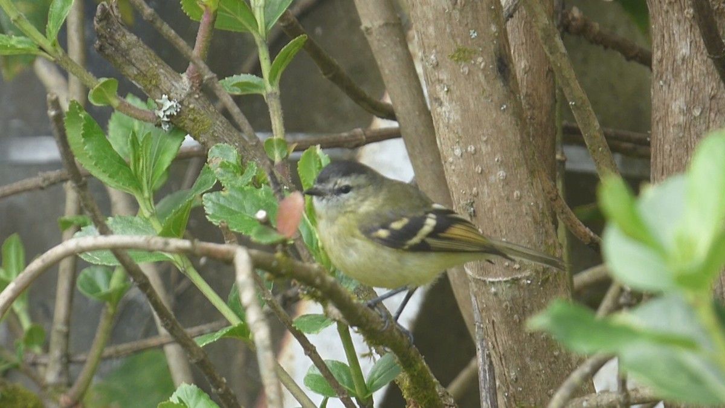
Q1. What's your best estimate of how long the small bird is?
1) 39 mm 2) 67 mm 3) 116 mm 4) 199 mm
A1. 3) 116 mm

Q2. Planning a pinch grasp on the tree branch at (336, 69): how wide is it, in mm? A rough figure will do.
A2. 9 mm

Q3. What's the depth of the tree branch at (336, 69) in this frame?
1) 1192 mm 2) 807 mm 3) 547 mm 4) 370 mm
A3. 3) 547 mm

